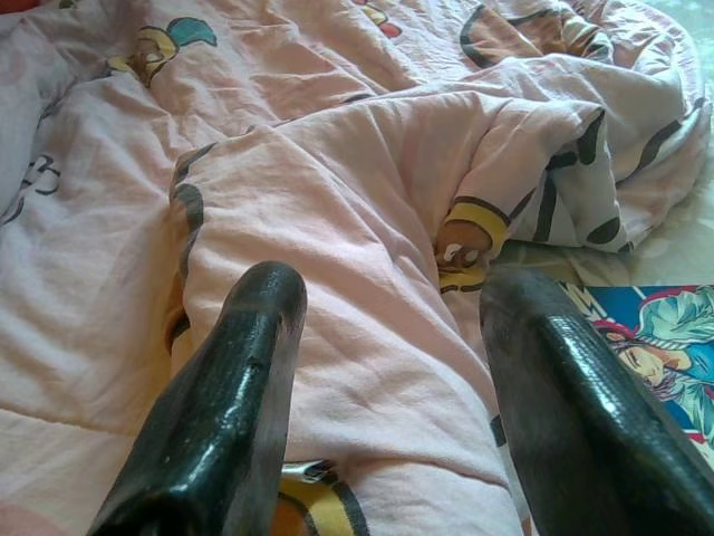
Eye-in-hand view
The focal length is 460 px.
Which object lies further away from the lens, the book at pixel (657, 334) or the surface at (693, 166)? the surface at (693, 166)
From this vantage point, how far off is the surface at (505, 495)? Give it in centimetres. 14.6 cm
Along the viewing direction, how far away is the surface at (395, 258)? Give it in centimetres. 24.3 cm
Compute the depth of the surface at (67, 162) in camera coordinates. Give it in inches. 12.7 in
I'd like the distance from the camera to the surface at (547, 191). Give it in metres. 0.295 m
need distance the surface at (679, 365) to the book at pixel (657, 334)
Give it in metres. 0.022 m
